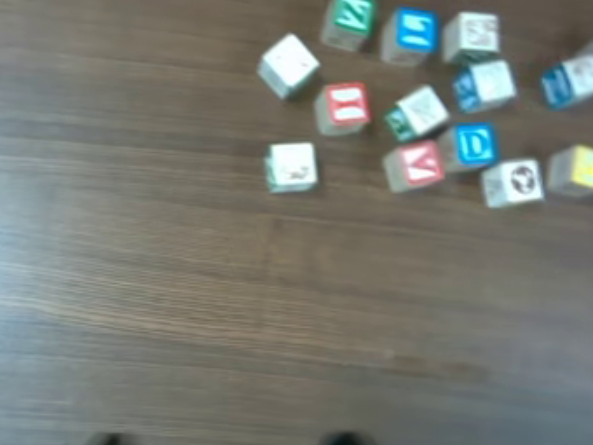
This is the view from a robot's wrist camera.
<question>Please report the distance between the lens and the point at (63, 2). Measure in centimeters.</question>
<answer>It's roughly 43.3 centimeters from the lens.</answer>
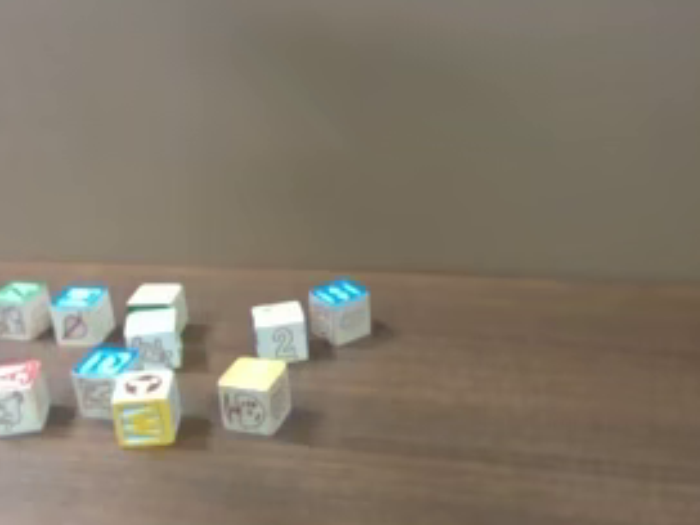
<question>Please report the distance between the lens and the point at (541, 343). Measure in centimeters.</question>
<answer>It's roughly 52.5 centimeters from the lens.</answer>
